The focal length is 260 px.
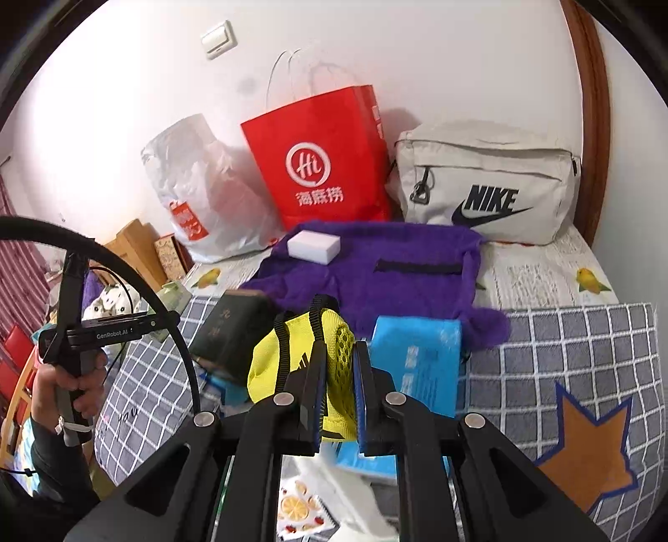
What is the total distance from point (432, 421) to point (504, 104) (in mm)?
584

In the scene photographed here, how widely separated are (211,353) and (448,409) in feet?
0.870

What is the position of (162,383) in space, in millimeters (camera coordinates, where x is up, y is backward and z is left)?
(-167, -331, 297)

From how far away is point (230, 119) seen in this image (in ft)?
1.641

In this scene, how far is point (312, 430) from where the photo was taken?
64 mm

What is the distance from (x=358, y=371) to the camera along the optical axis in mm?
94

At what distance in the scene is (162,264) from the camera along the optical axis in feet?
2.904

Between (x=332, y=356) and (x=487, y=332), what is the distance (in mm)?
224

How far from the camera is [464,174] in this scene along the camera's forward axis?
343mm

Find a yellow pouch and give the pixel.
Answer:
(301, 367)

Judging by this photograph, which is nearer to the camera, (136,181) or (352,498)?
(352,498)

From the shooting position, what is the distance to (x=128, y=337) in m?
0.176

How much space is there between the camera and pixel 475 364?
0.245m

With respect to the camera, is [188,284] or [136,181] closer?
[188,284]

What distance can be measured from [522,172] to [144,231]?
120.4 centimetres

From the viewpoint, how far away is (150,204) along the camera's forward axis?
75.4cm

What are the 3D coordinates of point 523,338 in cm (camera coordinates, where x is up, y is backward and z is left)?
(-6.4, -24.1, -21.7)

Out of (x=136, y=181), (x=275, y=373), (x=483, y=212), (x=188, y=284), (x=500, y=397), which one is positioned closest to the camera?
(x=275, y=373)
